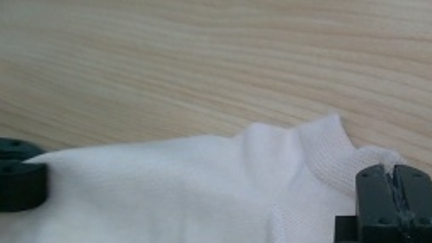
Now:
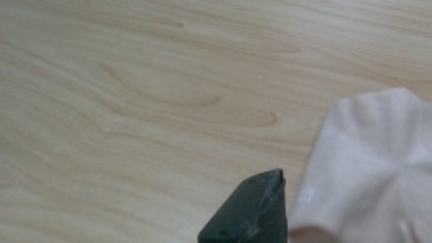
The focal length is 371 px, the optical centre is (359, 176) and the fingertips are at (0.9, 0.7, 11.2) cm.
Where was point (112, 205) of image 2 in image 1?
[324, 6]
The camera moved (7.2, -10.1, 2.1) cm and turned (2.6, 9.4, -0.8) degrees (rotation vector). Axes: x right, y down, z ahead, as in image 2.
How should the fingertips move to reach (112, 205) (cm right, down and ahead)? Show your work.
Match in image 1: (324, 6)
Lens distortion: small
With the camera's turn undone = (324, 6) rotated by (-2.6, -9.4, 0.8) degrees = (265, 21)
Shift in y = 21 - 205 = -184 px
Pixels from centre = 21 - 176 = -155 px
Depth = (focal length * move down - pixels from centre * move ahead) / shift = (371 * (-10.1) - (-155) * 2.1) / (-184) = (-3747.1 - (-325.5)) / (-184) = -3421.6 / (-184) = 18.6 cm
Right of the camera = (x - centre x) * depth / focal length = (112 - 359) * 18.6 / 371 = -12.4 cm
Down from the camera = (y - centre y) * depth / focal length = (205 - 176) * 18.6 / 371 = 1.5 cm
Offset = (right, down, depth) - fingertips = (-12.4, 1.5, 18.6) - (0.9, 0.7, 11.2) = (-13.3, 0.8, 7.4) cm
Between the fingers? no
